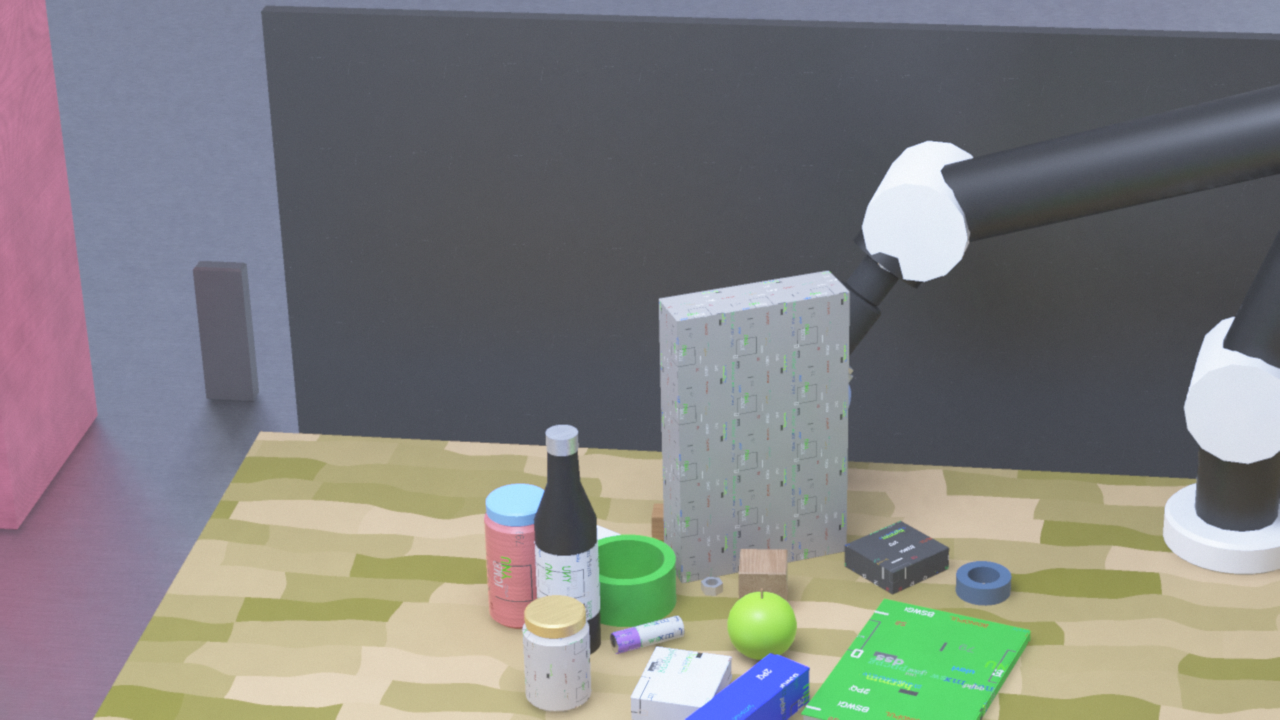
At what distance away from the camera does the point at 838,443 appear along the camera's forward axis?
2.715 meters

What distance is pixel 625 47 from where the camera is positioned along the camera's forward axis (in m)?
2.964

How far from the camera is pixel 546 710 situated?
252.3cm

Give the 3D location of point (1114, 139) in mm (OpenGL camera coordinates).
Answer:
(463, 215, -2651)

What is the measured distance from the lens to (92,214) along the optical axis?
204.29 inches

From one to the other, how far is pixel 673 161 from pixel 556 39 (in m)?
0.188

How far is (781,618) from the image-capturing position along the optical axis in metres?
2.568

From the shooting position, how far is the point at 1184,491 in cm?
280.0

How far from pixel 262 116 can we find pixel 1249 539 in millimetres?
3308

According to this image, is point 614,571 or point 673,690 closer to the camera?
point 673,690

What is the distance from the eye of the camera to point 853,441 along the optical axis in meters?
3.138

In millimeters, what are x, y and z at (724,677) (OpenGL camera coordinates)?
(79, -297, -2536)

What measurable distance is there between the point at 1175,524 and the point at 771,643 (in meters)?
0.464

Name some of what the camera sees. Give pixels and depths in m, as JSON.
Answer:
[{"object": "nut", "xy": [712, 586], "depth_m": 2.700}, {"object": "battery", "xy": [647, 634], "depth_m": 2.611}]

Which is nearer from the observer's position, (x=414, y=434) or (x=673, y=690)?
(x=673, y=690)

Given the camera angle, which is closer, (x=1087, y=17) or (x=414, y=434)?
(x=414, y=434)

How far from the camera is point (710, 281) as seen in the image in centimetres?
307.5

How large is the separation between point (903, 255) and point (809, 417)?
210 millimetres
